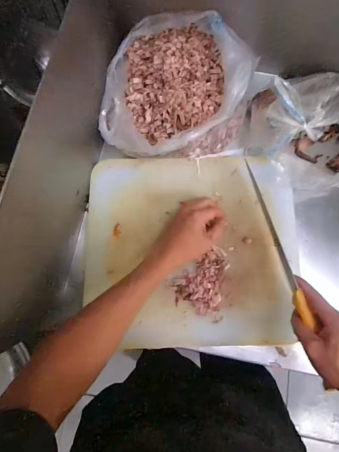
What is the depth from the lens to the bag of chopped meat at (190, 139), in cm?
51.2
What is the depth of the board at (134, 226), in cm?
50.2
